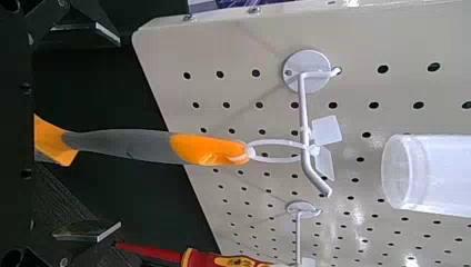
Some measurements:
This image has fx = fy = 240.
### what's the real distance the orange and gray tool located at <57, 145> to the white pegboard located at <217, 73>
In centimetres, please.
12.3

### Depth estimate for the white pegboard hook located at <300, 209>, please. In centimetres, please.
28.1

